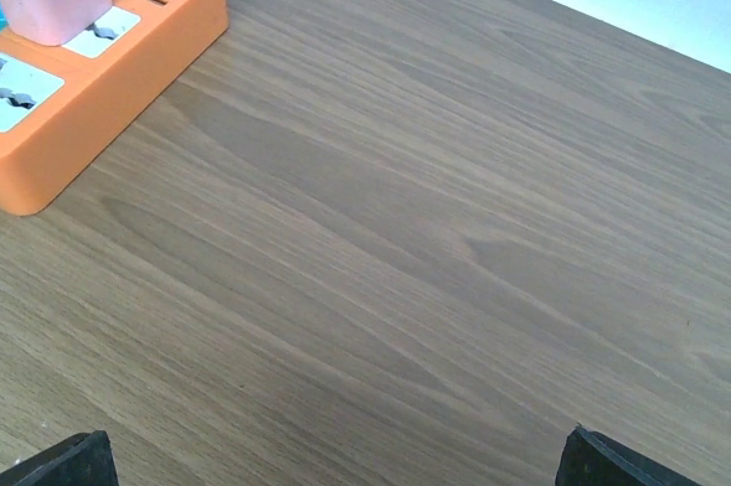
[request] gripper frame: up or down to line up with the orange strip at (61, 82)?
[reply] Move up.
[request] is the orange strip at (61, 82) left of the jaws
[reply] yes
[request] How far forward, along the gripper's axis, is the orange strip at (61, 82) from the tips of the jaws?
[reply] Roughly 13.5 centimeters ahead of the tips.
